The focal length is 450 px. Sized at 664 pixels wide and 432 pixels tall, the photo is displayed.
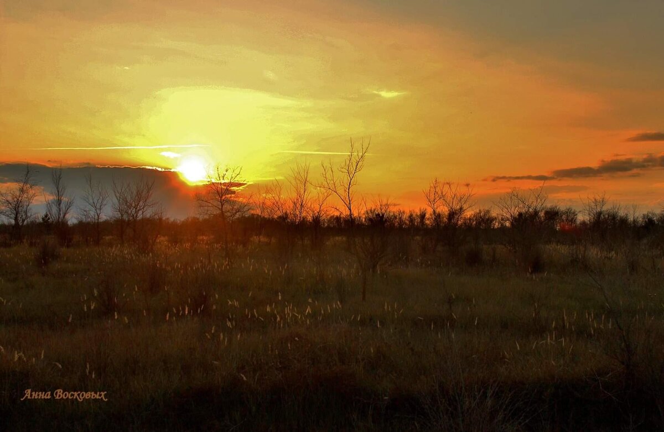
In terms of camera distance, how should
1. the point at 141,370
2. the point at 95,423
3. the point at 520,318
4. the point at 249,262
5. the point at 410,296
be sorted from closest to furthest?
the point at 95,423 → the point at 141,370 → the point at 520,318 → the point at 410,296 → the point at 249,262

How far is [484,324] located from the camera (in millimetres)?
8883

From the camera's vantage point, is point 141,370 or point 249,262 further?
point 249,262

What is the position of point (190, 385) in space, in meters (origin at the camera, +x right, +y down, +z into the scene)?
(-1.78, 2.14, 5.70)

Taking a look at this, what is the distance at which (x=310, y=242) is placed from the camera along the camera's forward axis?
85.5 feet

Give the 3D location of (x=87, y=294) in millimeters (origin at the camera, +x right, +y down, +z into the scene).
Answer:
(-6081, 1956, 11250)

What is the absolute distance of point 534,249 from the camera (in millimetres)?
17328

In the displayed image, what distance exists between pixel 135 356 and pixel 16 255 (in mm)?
15424

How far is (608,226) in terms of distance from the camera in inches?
917

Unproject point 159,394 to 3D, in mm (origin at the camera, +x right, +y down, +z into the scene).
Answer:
(-2086, 2163, 5469)

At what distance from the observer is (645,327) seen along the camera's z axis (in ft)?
24.2

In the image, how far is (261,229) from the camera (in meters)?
35.7

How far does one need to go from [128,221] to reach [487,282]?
22014mm

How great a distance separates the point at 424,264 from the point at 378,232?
12.5 ft

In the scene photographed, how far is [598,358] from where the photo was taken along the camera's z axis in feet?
21.3

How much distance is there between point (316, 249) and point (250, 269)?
8.48 metres

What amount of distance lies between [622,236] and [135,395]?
72.4 feet

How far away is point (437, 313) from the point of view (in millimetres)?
9438

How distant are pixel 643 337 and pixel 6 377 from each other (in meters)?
8.65

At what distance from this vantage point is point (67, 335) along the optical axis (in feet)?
25.9

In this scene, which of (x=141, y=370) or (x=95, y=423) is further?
(x=141, y=370)

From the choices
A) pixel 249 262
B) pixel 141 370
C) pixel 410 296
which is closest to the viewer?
pixel 141 370

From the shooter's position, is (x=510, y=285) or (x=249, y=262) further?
(x=249, y=262)
